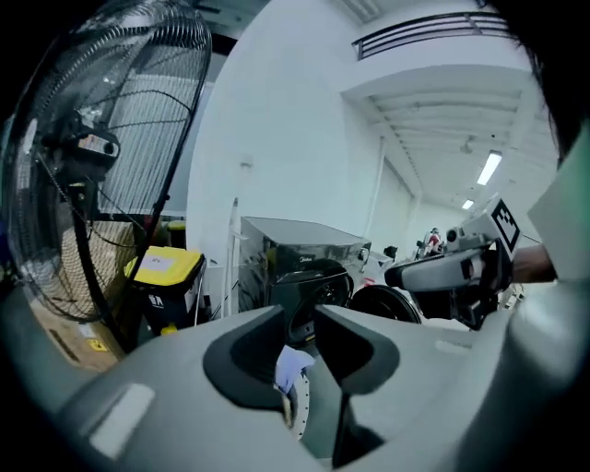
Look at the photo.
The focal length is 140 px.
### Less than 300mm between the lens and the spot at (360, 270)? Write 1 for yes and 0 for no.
0

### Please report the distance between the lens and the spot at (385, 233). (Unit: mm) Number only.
3201

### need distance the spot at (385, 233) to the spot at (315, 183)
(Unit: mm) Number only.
2851

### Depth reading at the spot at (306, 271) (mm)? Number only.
466

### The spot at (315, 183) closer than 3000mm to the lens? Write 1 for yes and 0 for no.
1

